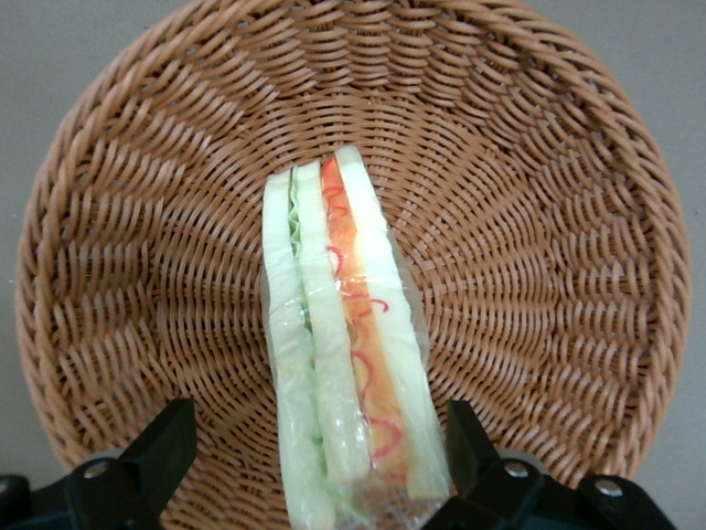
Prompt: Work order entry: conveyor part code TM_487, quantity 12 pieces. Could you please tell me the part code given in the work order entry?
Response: The part code in the work order entry is TM_487.

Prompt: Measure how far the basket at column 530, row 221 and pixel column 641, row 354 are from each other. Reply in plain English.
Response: The straight-line distance between the basket at column 530, row 221 and pixel column 641, row 354 is 8.2 centimetres.

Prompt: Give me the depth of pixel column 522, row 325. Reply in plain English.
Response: The depth of pixel column 522, row 325 is 23.1 centimetres.

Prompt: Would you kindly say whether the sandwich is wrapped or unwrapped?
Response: Wrapped in clear plastic.

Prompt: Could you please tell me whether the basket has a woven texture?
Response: Yes, it does.

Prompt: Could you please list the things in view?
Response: A sandwich, a wicker basket, black gripper fingers and a grey surface.

